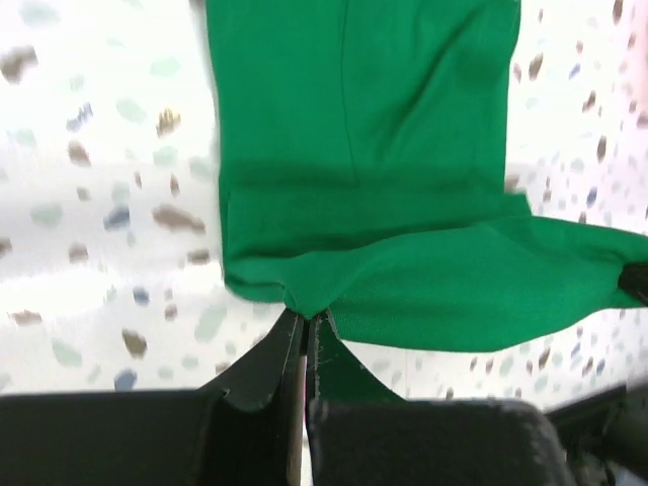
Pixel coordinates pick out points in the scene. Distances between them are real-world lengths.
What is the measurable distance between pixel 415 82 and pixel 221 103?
136 millimetres

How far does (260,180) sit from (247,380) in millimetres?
187

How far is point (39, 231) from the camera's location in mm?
214

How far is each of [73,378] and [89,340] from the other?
25mm

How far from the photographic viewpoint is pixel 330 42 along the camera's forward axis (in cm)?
24.8

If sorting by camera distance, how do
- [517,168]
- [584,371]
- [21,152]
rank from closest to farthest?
1. [21,152]
2. [517,168]
3. [584,371]

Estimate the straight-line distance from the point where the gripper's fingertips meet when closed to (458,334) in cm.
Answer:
8.6

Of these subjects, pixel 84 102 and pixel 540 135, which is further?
pixel 540 135

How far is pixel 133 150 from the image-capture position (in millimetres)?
224

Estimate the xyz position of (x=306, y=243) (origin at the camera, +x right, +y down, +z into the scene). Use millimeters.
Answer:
(-16, -2, 261)

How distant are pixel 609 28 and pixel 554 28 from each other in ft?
0.21

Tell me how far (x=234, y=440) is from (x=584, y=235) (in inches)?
9.01

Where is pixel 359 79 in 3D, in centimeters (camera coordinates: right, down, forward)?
(1.9, -11.1, 26.1)

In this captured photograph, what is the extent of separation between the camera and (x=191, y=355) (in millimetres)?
260

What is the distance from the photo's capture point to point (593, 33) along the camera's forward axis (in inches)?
13.26

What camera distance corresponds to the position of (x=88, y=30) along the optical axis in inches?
8.08

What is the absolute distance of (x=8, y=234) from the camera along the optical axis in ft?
0.69

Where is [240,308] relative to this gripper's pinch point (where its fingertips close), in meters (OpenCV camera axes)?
(-0.052, 0.017, 0.118)

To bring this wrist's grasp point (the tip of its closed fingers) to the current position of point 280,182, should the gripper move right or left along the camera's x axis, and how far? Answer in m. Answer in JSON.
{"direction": "left", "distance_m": 0.024}

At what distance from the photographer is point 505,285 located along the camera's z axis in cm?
19.2

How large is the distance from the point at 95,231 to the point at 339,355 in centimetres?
19.3

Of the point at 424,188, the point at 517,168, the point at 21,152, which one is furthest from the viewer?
the point at 517,168

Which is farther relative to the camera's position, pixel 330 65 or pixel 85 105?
pixel 330 65

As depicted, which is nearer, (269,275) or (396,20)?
(269,275)

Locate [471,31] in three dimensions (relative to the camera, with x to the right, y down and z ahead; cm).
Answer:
(10.0, -15.3, 27.9)

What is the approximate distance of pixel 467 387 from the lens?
0.36 m

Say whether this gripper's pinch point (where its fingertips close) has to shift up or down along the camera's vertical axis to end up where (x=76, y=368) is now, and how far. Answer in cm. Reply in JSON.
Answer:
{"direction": "down", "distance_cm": 4.9}
